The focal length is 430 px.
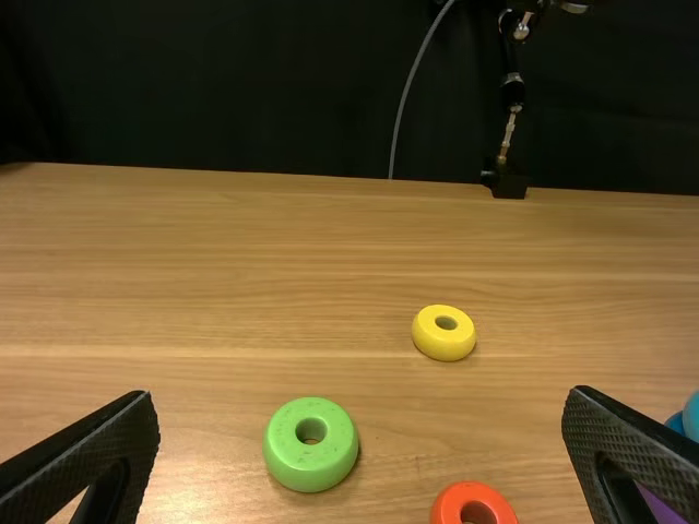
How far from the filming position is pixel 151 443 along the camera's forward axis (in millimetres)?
79

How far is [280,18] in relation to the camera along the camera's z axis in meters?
0.575

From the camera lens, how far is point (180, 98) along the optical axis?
2.037 ft

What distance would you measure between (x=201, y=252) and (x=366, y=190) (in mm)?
249

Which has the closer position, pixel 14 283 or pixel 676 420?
pixel 676 420

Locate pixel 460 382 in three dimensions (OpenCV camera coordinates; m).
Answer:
(0.076, 0.087, 0.301)

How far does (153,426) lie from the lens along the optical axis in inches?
3.14

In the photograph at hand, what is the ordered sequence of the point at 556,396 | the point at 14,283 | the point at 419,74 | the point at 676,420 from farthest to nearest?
the point at 419,74, the point at 14,283, the point at 556,396, the point at 676,420

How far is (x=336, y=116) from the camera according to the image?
0.646 m

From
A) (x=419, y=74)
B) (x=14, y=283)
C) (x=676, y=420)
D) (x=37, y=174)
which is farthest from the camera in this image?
(x=419, y=74)

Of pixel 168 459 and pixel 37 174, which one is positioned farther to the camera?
pixel 37 174

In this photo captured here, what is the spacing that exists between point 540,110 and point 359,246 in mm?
442

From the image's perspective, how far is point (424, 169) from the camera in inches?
27.60

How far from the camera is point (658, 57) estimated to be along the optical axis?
2.136ft

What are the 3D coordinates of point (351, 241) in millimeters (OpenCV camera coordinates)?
(-2, -19, 459)

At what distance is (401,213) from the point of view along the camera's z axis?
0.528 m

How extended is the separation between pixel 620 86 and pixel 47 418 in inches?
32.49

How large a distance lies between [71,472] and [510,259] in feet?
1.462

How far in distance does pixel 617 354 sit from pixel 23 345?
1.455 ft

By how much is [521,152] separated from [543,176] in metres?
0.064

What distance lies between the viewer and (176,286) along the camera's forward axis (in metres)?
0.367

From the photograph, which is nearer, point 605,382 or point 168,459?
point 168,459

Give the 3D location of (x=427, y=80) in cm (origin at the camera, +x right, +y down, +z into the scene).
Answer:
(11.0, -26.7, 63.1)
